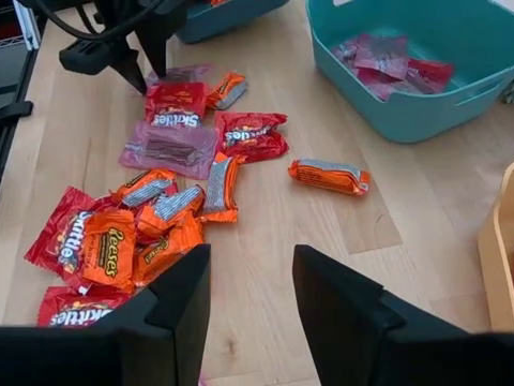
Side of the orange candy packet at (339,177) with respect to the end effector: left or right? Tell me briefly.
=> In this image, the orange candy packet at (339,177) sits on the gripper's right.
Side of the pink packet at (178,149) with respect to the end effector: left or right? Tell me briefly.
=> In this image, the pink packet at (178,149) sits on the gripper's left.
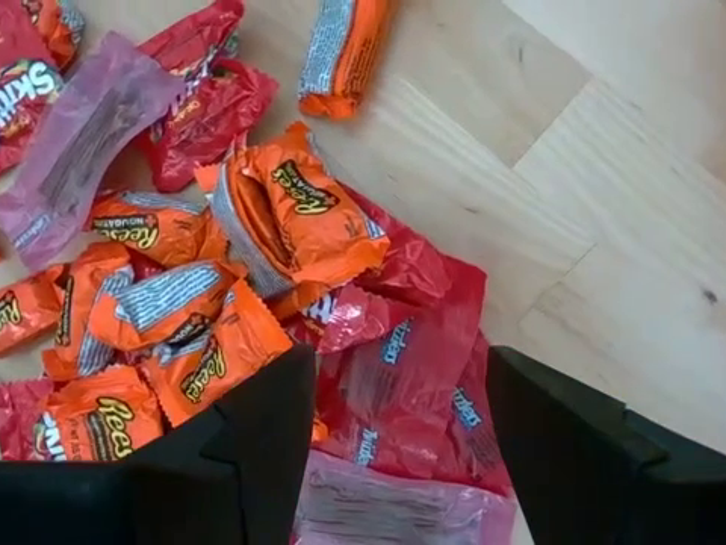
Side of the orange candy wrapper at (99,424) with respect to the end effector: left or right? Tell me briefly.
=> In this image, the orange candy wrapper at (99,424) sits on the gripper's left.
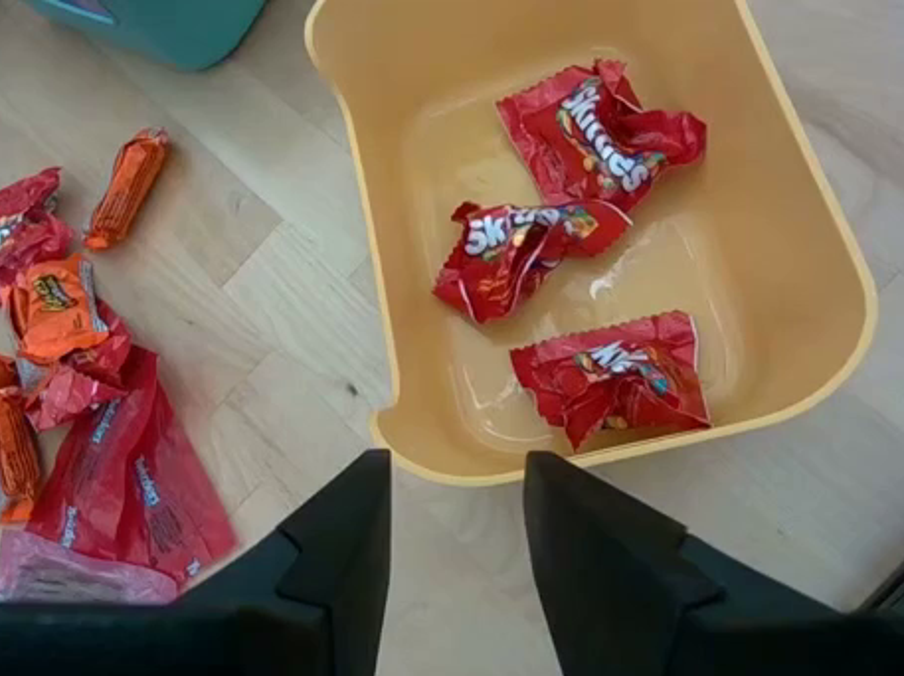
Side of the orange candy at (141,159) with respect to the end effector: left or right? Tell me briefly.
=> In this image, the orange candy at (141,159) sits on the gripper's left.
